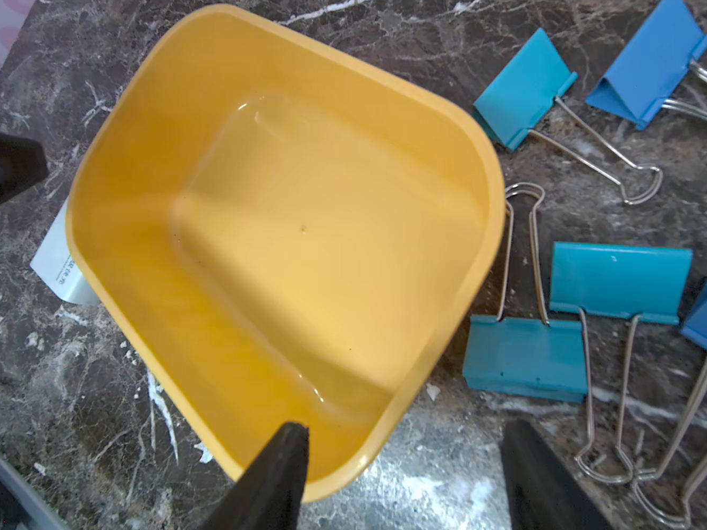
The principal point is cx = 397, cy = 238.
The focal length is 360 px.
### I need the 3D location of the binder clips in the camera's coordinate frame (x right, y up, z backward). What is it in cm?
(9.7, -1.6, -15.5)

